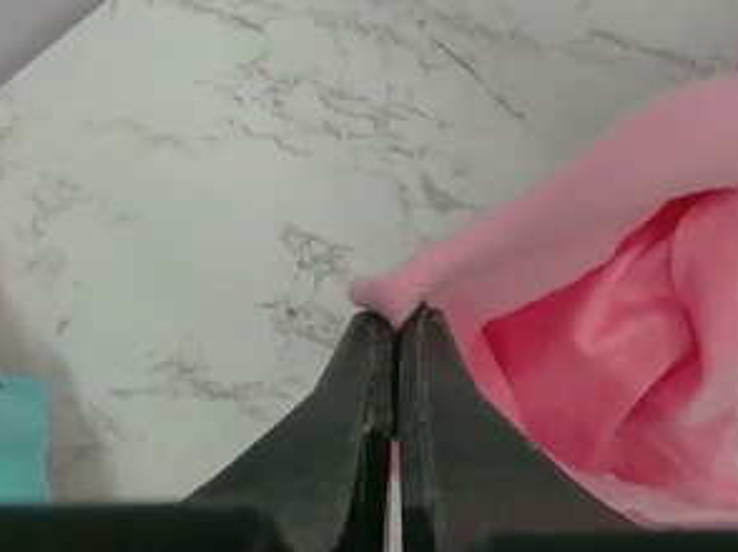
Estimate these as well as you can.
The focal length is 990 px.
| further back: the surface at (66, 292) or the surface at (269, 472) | the surface at (66, 292) |
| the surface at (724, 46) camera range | 589 millimeters |
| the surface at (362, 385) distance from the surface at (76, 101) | 600 millimeters |
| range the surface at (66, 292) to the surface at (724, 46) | 436 millimeters |
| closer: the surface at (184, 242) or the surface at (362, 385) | the surface at (362, 385) |
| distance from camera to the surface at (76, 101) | 662 millimeters |
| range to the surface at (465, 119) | 607 millimeters |
